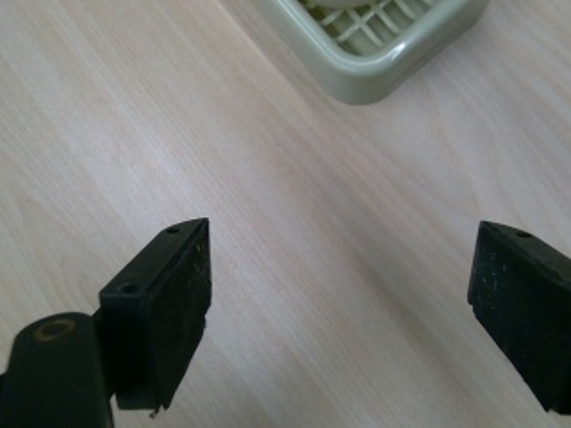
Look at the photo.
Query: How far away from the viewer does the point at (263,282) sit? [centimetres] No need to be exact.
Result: 18 centimetres.
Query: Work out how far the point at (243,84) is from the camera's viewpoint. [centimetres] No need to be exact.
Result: 19 centimetres.
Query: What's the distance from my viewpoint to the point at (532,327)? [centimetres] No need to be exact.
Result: 7 centimetres.
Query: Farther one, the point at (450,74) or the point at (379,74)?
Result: The point at (450,74).
